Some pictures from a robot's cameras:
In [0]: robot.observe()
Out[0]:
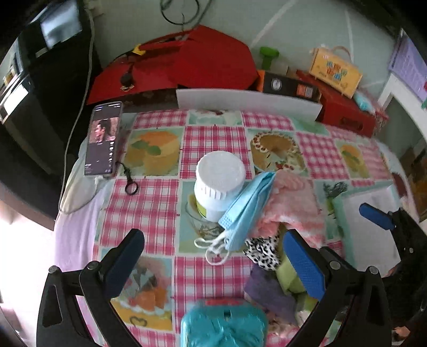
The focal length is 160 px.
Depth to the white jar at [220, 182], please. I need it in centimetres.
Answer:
15.6 centimetres
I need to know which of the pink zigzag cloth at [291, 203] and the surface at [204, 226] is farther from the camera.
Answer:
The surface at [204, 226]
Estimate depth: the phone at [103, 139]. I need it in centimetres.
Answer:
26.5 centimetres
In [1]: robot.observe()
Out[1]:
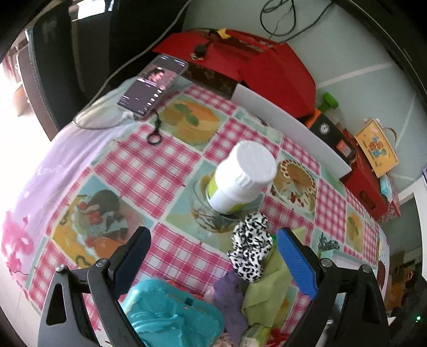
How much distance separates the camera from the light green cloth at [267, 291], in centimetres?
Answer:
15.4 centimetres
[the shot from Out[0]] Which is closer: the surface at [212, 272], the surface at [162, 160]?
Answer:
The surface at [212, 272]
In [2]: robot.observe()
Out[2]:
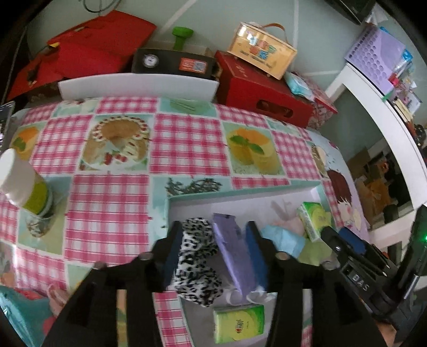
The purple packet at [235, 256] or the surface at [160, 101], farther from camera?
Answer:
The surface at [160, 101]
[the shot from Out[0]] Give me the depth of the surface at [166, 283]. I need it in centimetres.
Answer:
19.0 centimetres
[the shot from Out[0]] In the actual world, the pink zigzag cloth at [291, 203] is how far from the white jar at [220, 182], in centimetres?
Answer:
9.0 centimetres
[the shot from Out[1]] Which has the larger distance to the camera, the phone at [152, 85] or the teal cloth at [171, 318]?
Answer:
The phone
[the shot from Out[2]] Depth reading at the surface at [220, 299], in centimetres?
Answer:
16.6 centimetres
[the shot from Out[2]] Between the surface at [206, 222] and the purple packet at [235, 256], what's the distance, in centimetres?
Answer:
4.9 centimetres
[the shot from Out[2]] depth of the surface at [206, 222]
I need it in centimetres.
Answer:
18.0 centimetres
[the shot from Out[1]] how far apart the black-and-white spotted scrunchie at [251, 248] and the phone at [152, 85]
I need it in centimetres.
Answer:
32.5 centimetres
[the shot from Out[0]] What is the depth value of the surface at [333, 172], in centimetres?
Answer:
28.6 centimetres
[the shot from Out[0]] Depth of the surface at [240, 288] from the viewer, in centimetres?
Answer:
19.0 centimetres
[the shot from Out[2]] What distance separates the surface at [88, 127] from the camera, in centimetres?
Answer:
21.5 centimetres
